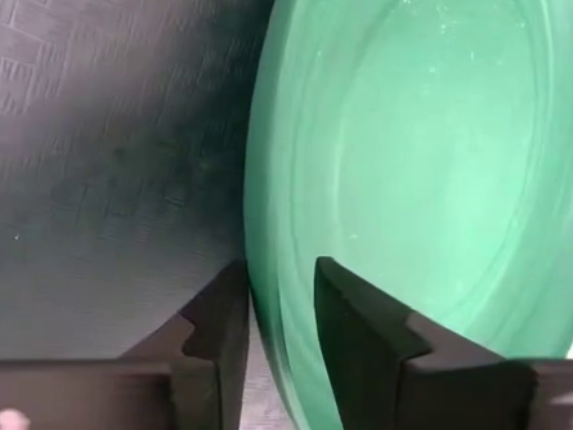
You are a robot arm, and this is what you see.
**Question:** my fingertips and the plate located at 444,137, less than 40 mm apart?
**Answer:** no

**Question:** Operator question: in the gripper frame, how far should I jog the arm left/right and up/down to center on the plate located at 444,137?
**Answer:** right: 64 mm, up: 27 mm

